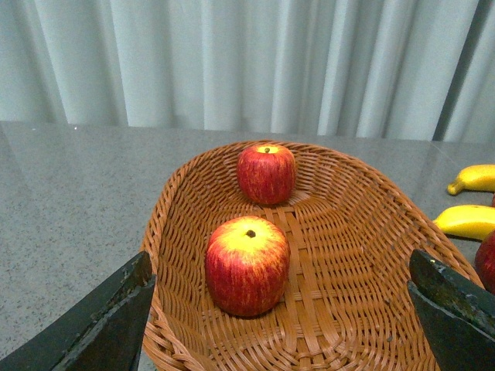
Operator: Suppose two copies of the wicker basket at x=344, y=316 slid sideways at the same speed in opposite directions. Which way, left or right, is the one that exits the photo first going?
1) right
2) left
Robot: 1)
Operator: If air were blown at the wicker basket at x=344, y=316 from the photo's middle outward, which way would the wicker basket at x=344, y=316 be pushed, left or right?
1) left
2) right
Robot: 2)
